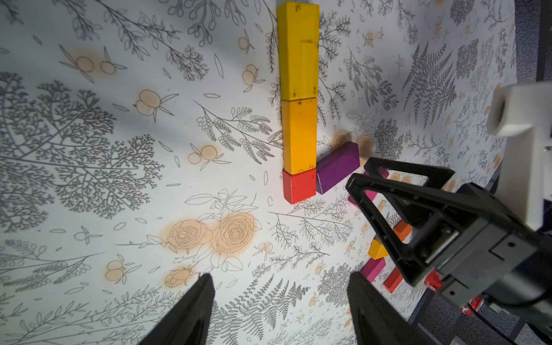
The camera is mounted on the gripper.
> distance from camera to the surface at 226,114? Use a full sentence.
The distance from the camera to the surface at 226,114 is 14.5 cm.
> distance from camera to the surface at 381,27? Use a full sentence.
The distance from the camera to the surface at 381,27 is 19.2 cm.
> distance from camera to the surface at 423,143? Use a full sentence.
The distance from the camera to the surface at 423,143 is 31.1 cm.
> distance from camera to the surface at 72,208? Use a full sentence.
The distance from the camera to the surface at 72,208 is 11.7 cm.
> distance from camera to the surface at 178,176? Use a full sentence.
The distance from the camera to the surface at 178,176 is 14.1 cm.
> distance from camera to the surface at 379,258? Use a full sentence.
The distance from the camera to the surface at 379,258 is 34.3 cm.
